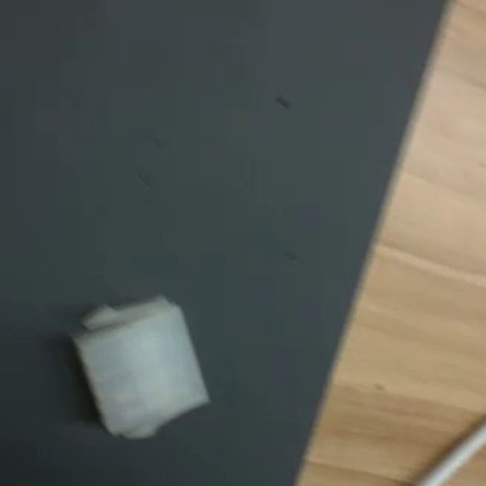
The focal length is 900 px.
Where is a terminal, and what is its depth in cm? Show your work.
Pixel: (140, 366)
Endpoints: (120, 305), (161, 428)
Size in the image = √((161 - 120)² + (428 - 305)²) = 130 px
Real size ≈ 3.2 cm
Distance from the camera = focal length × real size / size in the image = 900 × 3.2 / 130 = 22.2 cm
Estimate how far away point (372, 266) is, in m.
0.25
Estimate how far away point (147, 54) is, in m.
0.21
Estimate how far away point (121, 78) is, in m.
0.21
